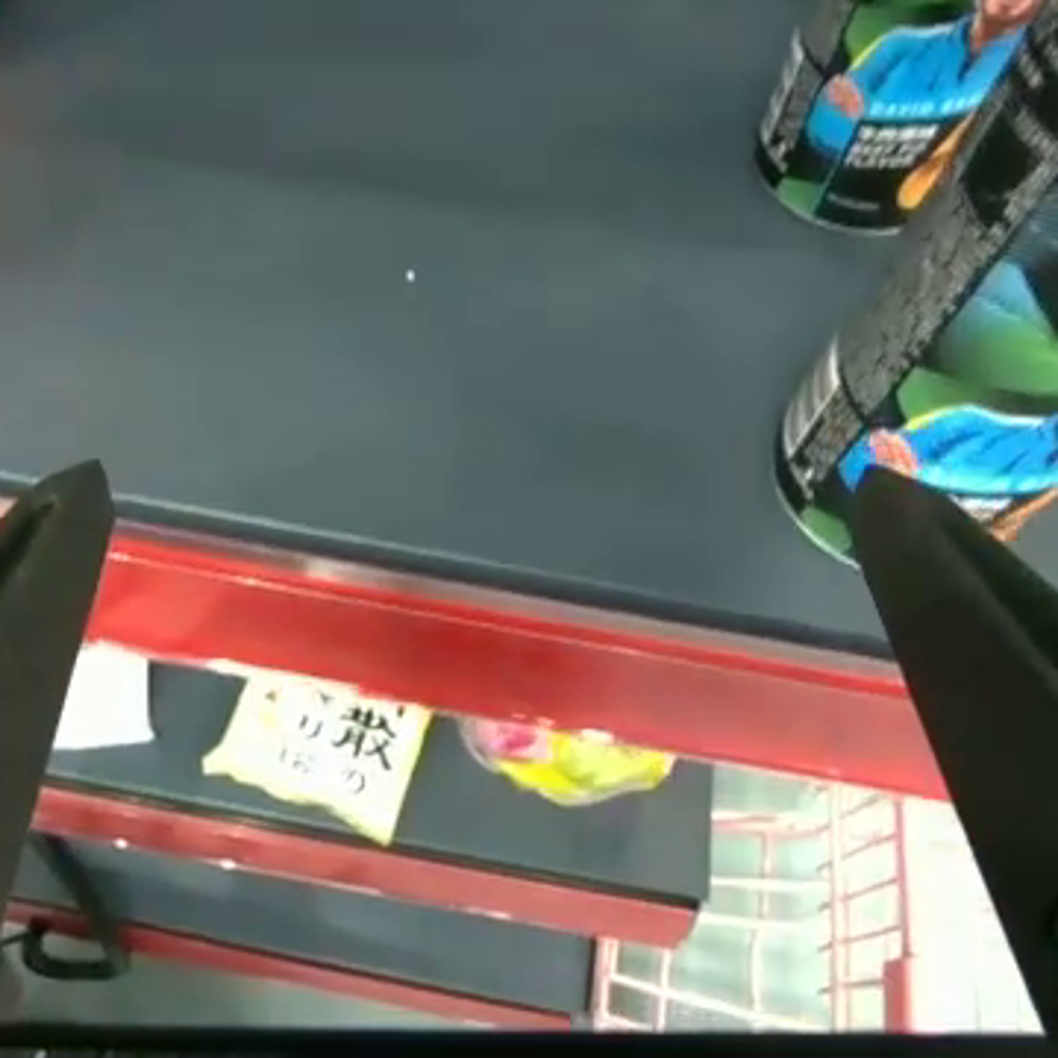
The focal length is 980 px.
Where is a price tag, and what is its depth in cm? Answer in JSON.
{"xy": [318, 733], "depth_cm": 64.2}
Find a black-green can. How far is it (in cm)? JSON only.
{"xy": [1056, 324], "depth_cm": 17.6}
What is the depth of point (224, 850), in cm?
66.0
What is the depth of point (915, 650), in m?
0.11
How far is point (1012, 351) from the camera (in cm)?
18.4
